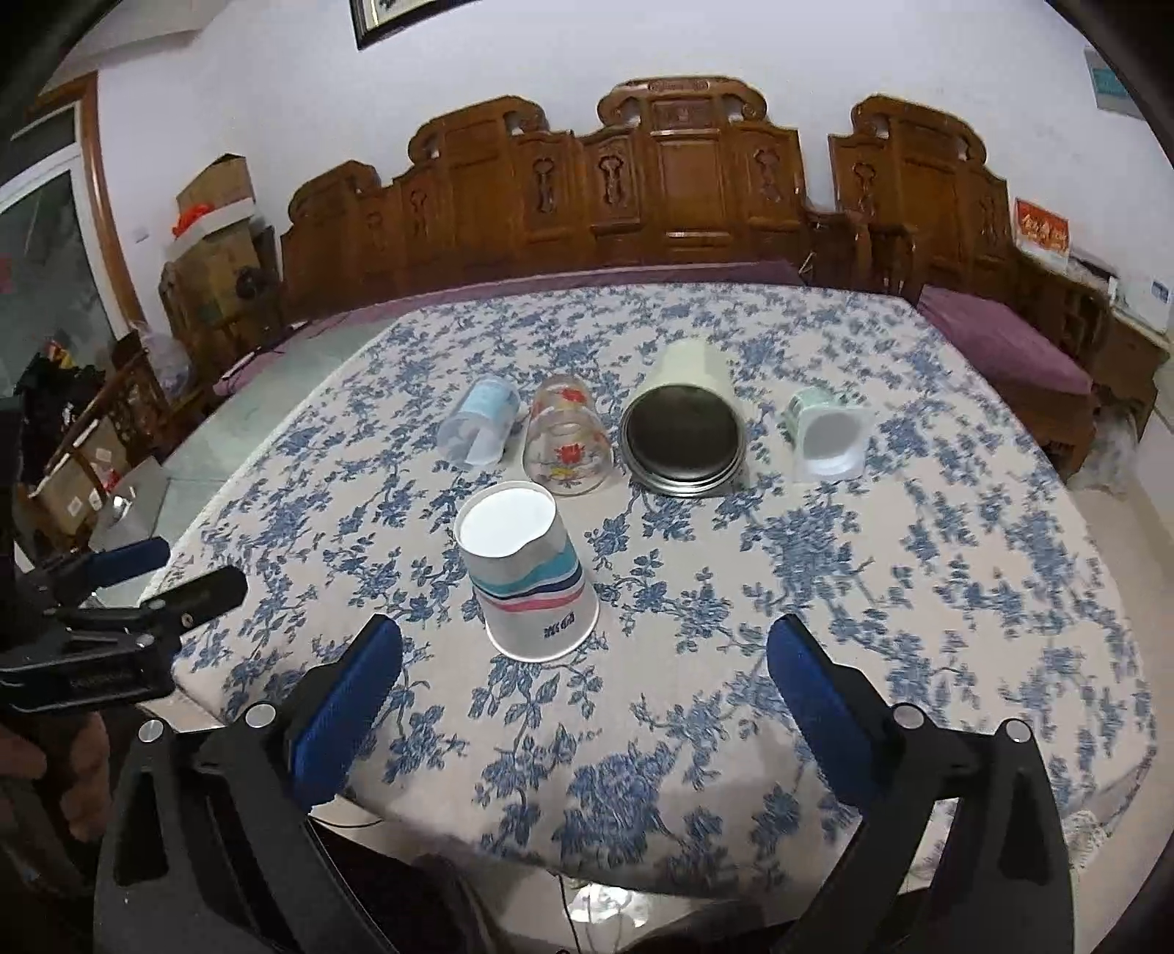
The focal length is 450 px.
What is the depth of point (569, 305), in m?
0.703
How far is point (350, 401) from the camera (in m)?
0.565
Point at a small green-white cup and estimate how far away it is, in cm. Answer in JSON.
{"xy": [830, 434], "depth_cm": 29.9}
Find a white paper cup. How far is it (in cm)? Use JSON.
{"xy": [530, 580], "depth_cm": 21.1}
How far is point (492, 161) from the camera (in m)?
1.197
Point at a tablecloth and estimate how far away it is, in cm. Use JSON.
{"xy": [844, 632], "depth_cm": 22.5}
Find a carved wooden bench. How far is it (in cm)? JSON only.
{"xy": [661, 199], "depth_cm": 115.8}
